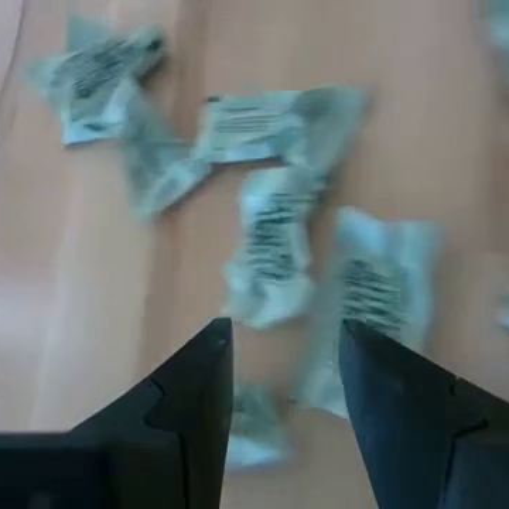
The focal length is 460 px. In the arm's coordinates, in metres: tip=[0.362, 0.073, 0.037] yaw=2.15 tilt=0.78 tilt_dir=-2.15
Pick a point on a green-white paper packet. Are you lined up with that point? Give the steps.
Green-white paper packet: pixel (375, 291)
Going straight down, the gripper lands at: (314, 353)
Gap right in the picture ≈ 0.019 m
Gap up in the picture ≈ 0.016 m
Picture right, in the arm's axes = (cos(yaw), sin(yaw)) = (cos(2.15), sin(2.15)) = (-0.547, 0.837)
Picture up, in the arm's axes = (-sin(yaw), cos(yaw)) = (-0.837, -0.547)
Move = gap right · picture right + gap up · picture up = 0.019 · (-0.547, 0.837) + 0.016 · (-0.837, -0.547) = (-0.024, 0.007) m
Target = tip + move = (0.362, 0.073) + (-0.024, 0.007) = (0.338, 0.080) m
Length of the move = √((-0.024)² + 0.007²) = 0.025 m
Lined up (within 0.02 m)? 0.025 ≥ 0.02, so no
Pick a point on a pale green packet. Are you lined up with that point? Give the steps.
Pale green packet: pixel (259, 433)
Going straight down, the gripper lands at: (314, 353)
Gap right in the picture ≈ -0.019 m
Gap up in the picture ≈ -0.021 m
Picture right, in the arm's axes = (cos(yaw), sin(yaw)) = (cos(2.15), sin(2.15)) = (-0.547, 0.837)
Picture up, in the arm's axes = (-sin(yaw), cos(yaw)) = (-0.837, -0.547)
Move = gap right · picture right + gap up · picture up = -0.019 · (-0.547, 0.837) + (-0.021) · (-0.837, -0.547) = (0.028, -0.004) m
Target = tip + move = (0.362, 0.073) + (0.028, -0.004) = (0.390, 0.069) m
Length of the move = √(0.028² + (-0.004)²) = 0.028 m
Lined up (within 0.02 m)? 0.028 ≥ 0.02, so no
